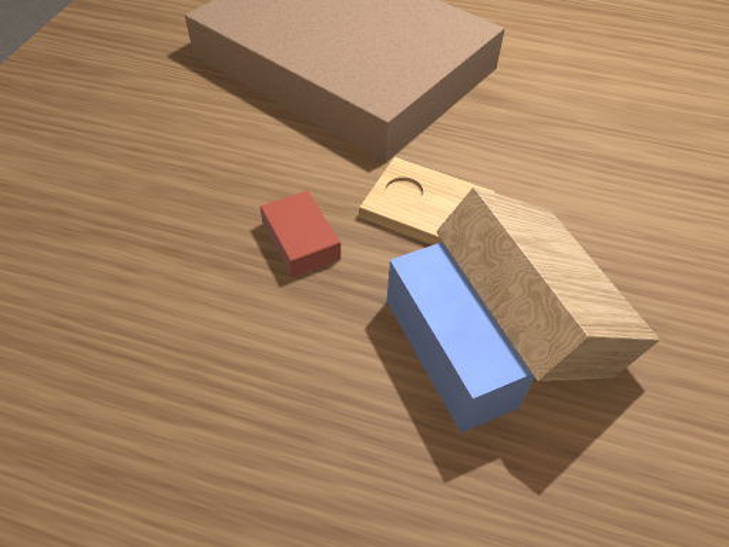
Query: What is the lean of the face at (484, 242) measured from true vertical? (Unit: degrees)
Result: ~35 degrees.
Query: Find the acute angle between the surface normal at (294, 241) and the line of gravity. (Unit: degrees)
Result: ~0 degrees.
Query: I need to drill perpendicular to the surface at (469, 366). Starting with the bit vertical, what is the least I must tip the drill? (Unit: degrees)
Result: ~0 degrees.
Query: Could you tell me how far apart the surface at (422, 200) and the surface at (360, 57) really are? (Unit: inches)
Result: ~6 inches.
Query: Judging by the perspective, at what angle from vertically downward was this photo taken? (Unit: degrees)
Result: ~38 degrees.
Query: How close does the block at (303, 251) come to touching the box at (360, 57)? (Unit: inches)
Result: ~3 inches.
